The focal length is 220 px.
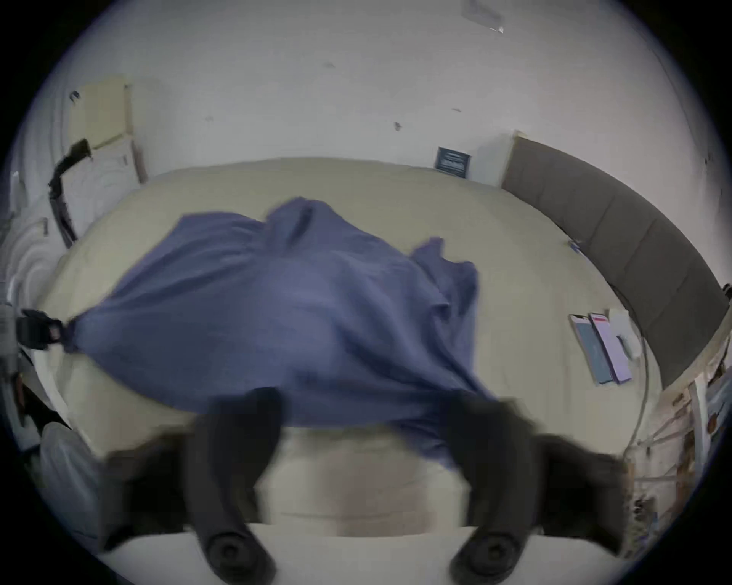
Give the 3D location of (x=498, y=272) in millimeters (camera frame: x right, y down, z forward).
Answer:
(231, -35, 330)

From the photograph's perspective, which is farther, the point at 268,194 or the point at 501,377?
the point at 268,194

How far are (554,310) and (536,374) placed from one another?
0.151m

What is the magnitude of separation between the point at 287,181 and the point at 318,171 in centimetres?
13.3

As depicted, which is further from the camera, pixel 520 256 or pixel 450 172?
pixel 450 172

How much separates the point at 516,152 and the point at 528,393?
3.619ft

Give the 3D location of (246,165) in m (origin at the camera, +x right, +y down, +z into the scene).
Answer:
(-0.496, -0.529, 0.709)

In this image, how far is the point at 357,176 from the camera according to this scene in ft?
2.005

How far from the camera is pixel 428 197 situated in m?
0.532

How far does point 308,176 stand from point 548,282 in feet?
2.207

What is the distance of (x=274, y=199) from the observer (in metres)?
0.436

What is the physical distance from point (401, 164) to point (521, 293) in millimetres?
869

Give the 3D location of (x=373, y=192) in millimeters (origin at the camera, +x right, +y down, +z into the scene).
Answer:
(20, -255, 512)

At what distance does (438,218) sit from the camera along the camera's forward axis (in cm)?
43.9

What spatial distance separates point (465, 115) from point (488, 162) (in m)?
0.285

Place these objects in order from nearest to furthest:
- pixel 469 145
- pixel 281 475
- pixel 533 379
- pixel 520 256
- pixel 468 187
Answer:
pixel 281 475 < pixel 533 379 < pixel 520 256 < pixel 468 187 < pixel 469 145

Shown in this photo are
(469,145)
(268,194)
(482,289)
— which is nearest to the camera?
(482,289)

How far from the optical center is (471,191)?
656 millimetres

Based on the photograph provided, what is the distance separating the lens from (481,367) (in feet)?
0.699

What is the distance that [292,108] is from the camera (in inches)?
28.43

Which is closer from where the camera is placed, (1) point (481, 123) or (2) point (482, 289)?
(2) point (482, 289)

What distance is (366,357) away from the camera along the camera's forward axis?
0.210m

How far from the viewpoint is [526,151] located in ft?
2.152
